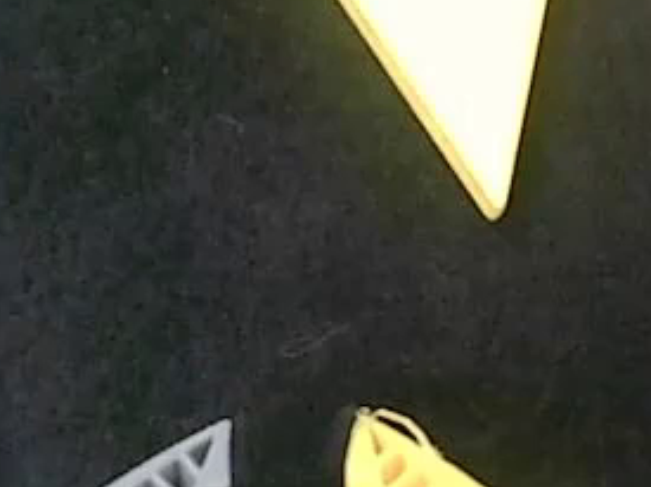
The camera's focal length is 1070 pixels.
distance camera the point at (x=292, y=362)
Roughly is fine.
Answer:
Roughly 6 inches from the viewpoint.
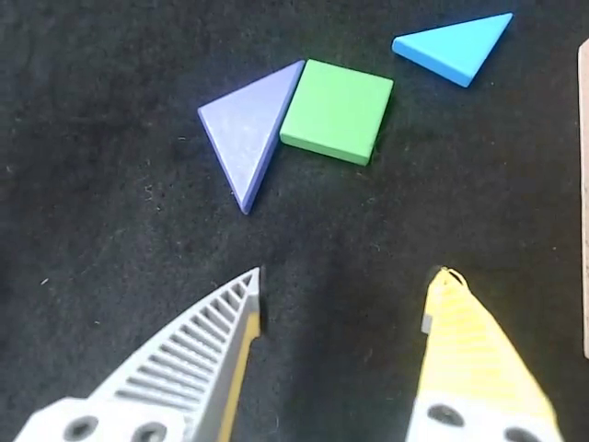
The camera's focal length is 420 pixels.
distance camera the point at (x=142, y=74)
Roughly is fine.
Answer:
Roughly 7 inches from the viewpoint.
